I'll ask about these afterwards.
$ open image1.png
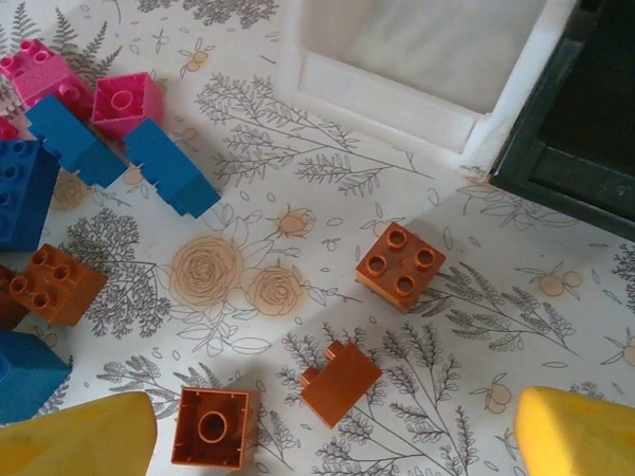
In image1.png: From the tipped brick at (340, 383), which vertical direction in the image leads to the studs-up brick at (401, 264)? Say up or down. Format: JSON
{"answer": "up"}
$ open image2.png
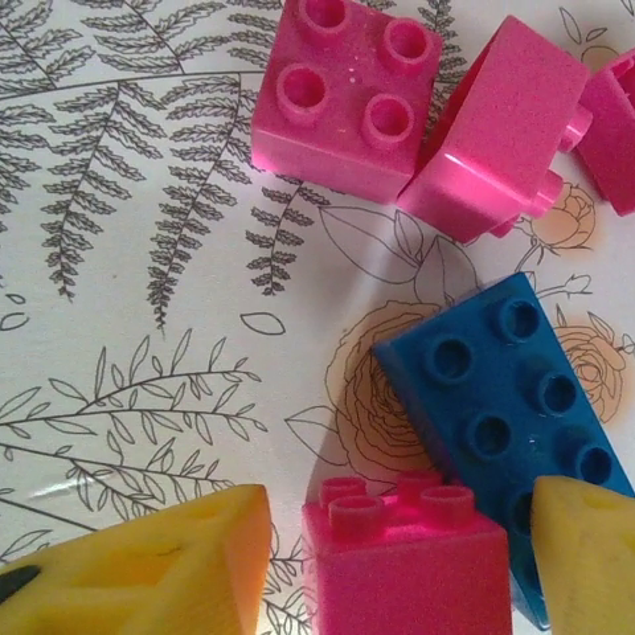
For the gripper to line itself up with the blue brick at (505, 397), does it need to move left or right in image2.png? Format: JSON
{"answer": "right"}
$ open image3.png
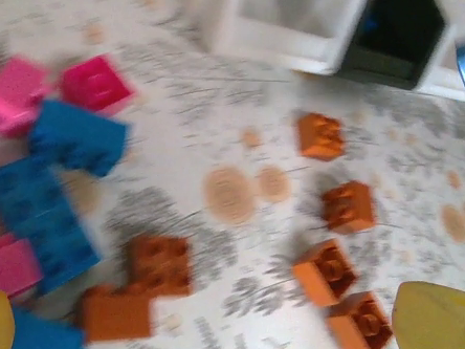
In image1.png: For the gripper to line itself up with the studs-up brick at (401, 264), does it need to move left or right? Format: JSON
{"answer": "right"}
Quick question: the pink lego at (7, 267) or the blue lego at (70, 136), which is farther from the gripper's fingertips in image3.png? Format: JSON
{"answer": "blue lego"}
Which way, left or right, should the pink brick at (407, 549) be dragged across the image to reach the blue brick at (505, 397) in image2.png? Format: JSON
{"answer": "right"}
